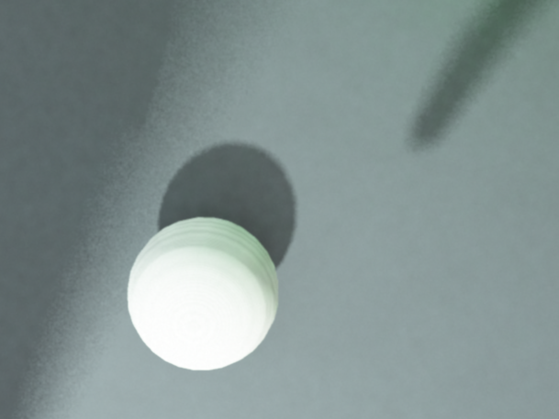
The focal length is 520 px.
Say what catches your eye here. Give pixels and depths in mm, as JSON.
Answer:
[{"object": "ball", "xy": [203, 293], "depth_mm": 127}]

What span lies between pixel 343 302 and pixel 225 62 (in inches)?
3.35

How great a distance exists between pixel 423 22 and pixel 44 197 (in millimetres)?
127

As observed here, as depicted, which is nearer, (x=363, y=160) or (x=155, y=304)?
(x=155, y=304)

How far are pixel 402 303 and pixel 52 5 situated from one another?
0.466 ft

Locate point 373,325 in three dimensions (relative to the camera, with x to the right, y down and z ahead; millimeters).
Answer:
(31, 39, 175)

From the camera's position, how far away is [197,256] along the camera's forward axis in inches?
5.12

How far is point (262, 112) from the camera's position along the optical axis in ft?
0.514

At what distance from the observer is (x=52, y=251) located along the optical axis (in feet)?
0.546

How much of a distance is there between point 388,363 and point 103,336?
0.098m

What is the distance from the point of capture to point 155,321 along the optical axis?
0.424ft

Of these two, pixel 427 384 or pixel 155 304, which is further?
pixel 427 384

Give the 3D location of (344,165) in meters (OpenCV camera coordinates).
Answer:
(0.020, -0.014, 0.161)

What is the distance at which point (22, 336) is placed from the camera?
0.174 meters

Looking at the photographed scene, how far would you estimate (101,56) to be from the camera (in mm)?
151

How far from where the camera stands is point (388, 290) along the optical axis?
0.172 m

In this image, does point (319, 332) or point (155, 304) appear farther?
point (319, 332)

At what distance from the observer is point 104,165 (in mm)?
160
